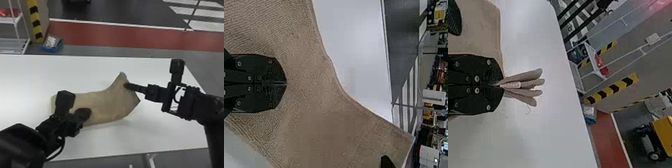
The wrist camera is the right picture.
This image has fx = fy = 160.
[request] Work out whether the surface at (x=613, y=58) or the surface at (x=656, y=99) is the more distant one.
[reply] The surface at (x=656, y=99).
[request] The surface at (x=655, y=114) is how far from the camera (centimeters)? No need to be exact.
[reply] 598 cm.
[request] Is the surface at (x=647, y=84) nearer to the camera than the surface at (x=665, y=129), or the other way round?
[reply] The surface at (x=647, y=84).
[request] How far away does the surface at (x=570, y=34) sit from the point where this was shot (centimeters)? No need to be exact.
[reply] 224 cm.
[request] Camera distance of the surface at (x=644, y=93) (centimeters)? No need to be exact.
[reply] 230 cm.
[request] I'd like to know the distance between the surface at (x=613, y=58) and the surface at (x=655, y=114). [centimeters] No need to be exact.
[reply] 498 cm.
